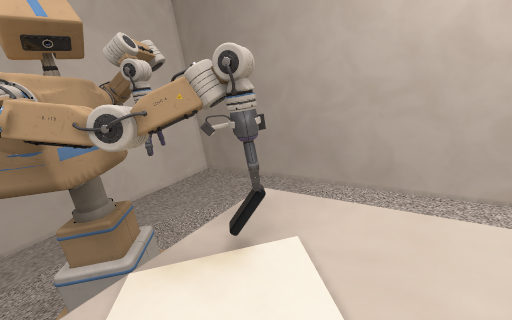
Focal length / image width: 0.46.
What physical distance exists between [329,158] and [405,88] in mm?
940

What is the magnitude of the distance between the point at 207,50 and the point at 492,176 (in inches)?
125.22

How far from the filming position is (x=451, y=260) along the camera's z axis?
0.420 m

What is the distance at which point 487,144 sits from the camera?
1.779m

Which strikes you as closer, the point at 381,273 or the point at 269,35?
the point at 381,273

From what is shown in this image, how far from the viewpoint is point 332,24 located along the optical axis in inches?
85.49

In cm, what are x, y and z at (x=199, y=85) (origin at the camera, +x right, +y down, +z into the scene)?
(-10.6, -13.9, 45.6)

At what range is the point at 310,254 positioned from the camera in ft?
1.605

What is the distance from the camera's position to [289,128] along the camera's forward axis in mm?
2787

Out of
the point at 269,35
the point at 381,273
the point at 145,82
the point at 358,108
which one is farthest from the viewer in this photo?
the point at 269,35

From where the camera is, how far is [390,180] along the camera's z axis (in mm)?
2277

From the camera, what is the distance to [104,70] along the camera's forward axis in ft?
9.052

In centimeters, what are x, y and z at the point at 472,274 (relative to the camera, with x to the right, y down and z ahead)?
(34.5, 18.2, 38.7)

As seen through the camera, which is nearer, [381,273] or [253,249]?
[381,273]

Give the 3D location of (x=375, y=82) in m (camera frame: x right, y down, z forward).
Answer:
(1.033, -0.670, 2.103)

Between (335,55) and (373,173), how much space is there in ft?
3.839

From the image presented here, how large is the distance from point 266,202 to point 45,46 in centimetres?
75.7

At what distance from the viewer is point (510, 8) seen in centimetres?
151.6

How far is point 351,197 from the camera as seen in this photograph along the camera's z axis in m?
2.312

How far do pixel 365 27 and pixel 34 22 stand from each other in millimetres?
2171

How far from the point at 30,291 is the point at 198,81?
222.1 cm

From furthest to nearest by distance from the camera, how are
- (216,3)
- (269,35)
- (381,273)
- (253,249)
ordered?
(216,3)
(269,35)
(253,249)
(381,273)

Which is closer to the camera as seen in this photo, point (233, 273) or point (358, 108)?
point (233, 273)
